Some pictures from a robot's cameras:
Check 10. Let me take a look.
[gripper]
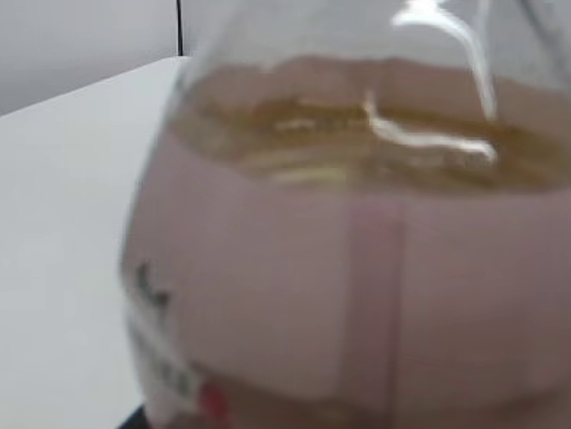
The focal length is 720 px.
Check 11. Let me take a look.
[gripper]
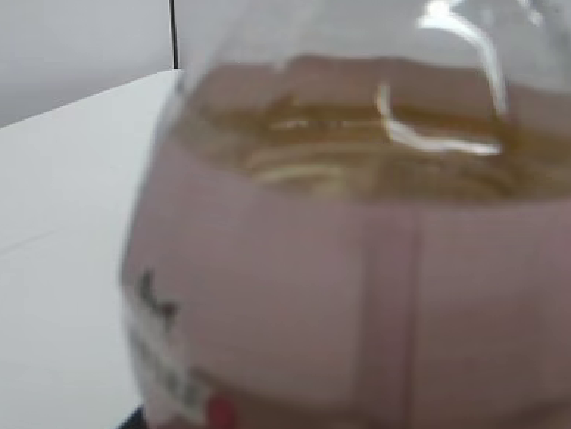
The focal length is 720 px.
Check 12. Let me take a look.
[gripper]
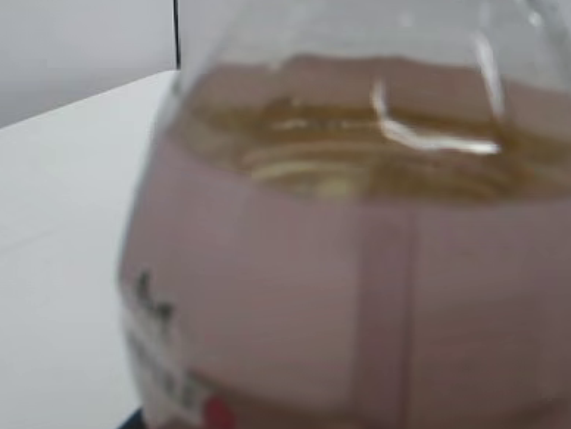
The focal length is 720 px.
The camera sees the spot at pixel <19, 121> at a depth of 0.581 metres.
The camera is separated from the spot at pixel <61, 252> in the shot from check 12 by 0.367 metres.
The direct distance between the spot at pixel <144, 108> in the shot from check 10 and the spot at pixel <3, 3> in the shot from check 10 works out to 0.130 metres.
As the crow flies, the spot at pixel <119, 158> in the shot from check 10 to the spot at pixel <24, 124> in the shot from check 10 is 0.086 metres.
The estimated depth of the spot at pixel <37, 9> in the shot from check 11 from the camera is 0.573 metres.
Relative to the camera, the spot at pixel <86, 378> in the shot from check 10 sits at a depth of 0.280 metres.
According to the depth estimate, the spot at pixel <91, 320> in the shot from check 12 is 0.317 metres from the camera.
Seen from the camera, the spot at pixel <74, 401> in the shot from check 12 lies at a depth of 0.273 metres.
